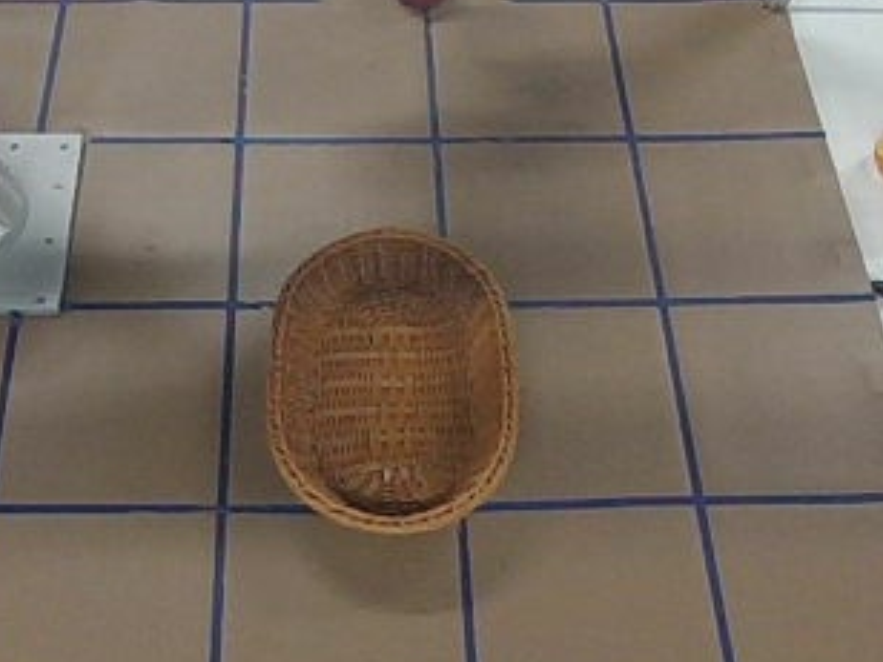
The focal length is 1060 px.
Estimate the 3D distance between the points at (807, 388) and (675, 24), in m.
0.546
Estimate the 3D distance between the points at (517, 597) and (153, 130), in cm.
71.1
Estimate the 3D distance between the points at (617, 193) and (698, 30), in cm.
30.1
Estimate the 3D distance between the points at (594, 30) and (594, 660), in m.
0.824
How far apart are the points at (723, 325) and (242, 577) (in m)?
0.588
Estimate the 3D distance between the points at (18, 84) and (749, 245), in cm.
91.7
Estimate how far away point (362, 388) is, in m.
1.109
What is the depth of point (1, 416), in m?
1.115
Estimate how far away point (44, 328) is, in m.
1.168
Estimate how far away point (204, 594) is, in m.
1.020
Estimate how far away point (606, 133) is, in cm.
130.3
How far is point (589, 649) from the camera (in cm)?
98.7
